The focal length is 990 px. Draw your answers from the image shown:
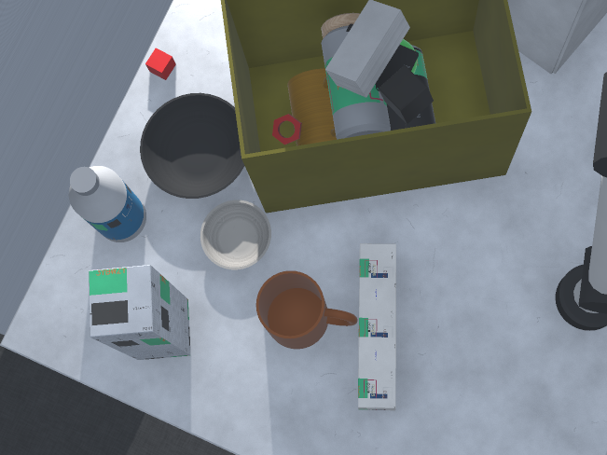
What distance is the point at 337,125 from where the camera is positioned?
1.100m

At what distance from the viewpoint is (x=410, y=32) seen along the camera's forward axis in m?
1.244

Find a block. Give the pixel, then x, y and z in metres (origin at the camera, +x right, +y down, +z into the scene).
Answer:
(367, 48), at (0.069, -0.193, 1.061)

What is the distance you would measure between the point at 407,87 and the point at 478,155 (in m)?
0.133

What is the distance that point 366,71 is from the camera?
1.060 m

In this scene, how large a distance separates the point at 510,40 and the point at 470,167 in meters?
0.181

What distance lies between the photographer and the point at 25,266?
6.711 feet

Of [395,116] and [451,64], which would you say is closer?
[395,116]

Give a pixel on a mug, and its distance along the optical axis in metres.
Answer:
(296, 310), 1.195 metres

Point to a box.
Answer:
(138,312)

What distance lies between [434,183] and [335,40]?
0.224 metres

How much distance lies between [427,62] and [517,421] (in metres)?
0.457

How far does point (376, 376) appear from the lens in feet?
3.717

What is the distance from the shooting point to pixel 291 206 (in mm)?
1219

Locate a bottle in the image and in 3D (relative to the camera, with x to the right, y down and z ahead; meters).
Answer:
(106, 203), at (-0.223, -0.027, 1.114)

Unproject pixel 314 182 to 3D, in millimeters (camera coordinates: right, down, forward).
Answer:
(13, -52, 1135)

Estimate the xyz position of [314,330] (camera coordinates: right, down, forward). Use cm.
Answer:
(1.3, 11.6, 111.0)

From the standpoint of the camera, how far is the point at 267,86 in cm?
127.0

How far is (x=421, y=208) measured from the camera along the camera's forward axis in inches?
47.97
